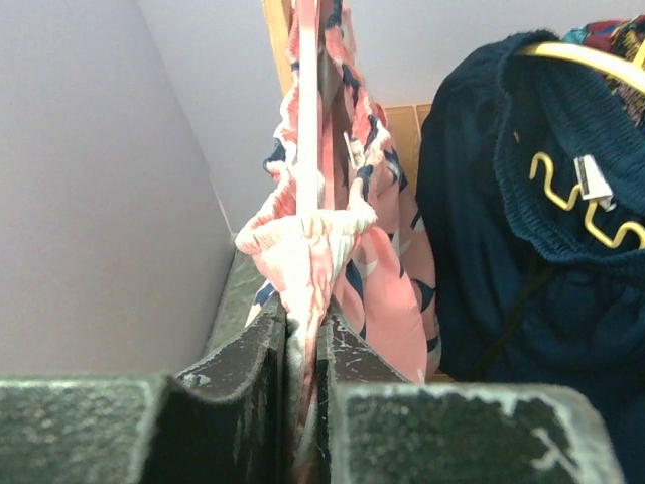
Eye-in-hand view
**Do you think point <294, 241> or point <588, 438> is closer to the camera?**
Point <588, 438>

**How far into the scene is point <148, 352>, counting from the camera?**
About 59.8cm

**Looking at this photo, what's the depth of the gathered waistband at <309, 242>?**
About 12.0cm

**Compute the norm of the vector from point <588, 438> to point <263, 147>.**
About 77.5cm

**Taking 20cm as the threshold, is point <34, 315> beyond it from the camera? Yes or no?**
Yes

